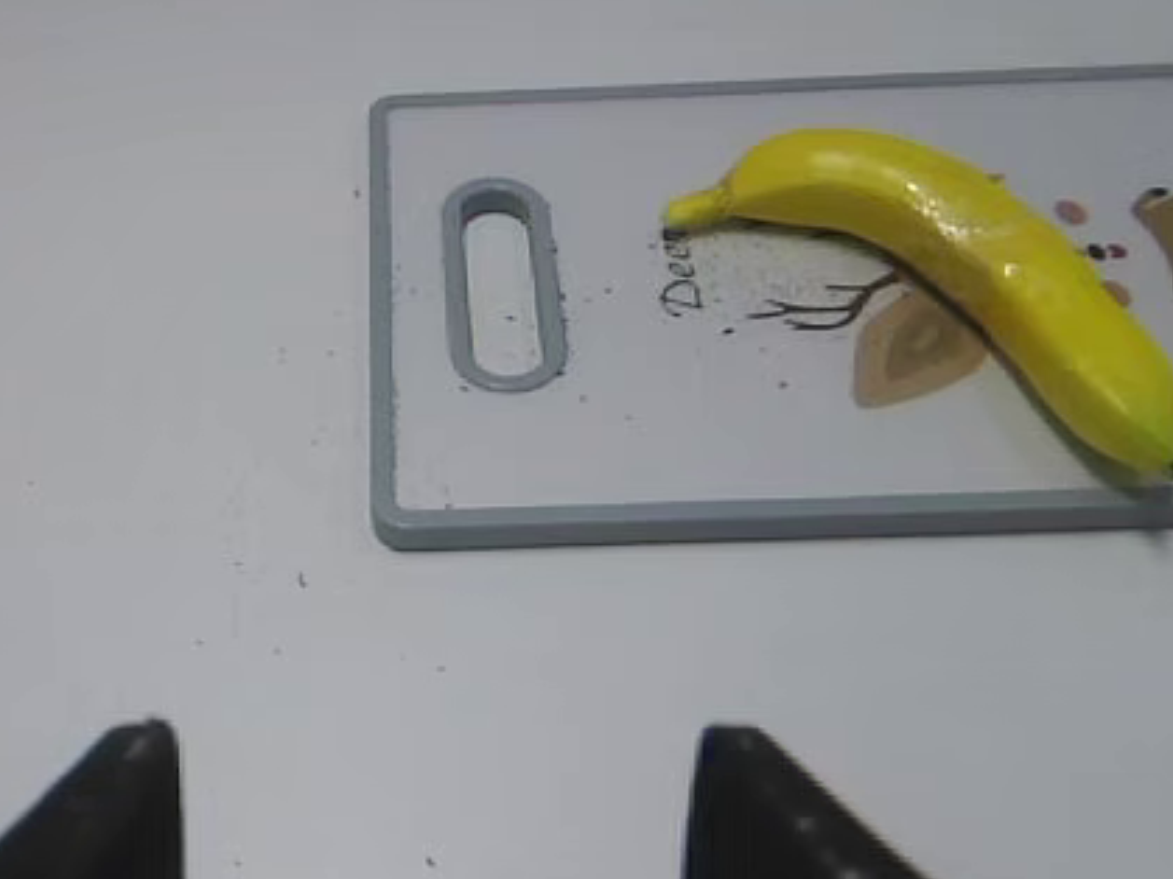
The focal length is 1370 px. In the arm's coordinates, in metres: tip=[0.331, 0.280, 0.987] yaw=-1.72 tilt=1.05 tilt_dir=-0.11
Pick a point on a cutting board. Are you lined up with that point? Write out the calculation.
Cutting board: at (589, 379)
Going straight down, the gripper lands: below the picture
Offset right in the picture ≈ 0.043 m
Offset up in the picture ≈ 0.256 m
Picture right, in the arm's axes = (cos(yaw), sin(yaw)) = (cos(-1.72), sin(-1.72)) = (-0.149, -0.989)
Picture up, in the arm's axes = (-sin(yaw), cos(yaw)) = (0.989, -0.149)
Move = offset right × picture right + offset up × picture up = 0.043 × (-0.149, -0.989) + 0.256 × (0.989, -0.149) = (0.247, -0.081) m
Target = tip + move = (0.331, 0.280) + (0.247, -0.081) = (0.578, 0.199) m
Distance to move = √(0.247² + (-0.081)²) = 0.260 m
Lined up (within 0.02 m)? 0.260 ≥ 0.02, so no
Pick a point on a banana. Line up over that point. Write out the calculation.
Banana: at (925, 208)
Going straight down, the gripper lands: below the picture
Offset right in the picture ≈ 0.156 m
Offset up in the picture ≈ 0.304 m
Picture right, in the arm's axes = (cos(yaw), sin(yaw)) = (cos(-1.72), sin(-1.72)) = (-0.149, -0.989)
Picture up, in the arm's axes = (-sin(yaw), cos(yaw)) = (0.989, -0.149)
Move = offset right × picture right + offset up × picture up = 0.156 × (-0.149, -0.989) + 0.304 × (0.989, -0.149) = (0.277, -0.200) m
Target = tip + move = (0.331, 0.280) + (0.277, -0.200) = (0.608, 0.080) m
Distance to move = √(0.277² + (-0.200)²) = 0.342 m
Lined up already (within 0.02 m)? 0.342 ≥ 0.02, so no
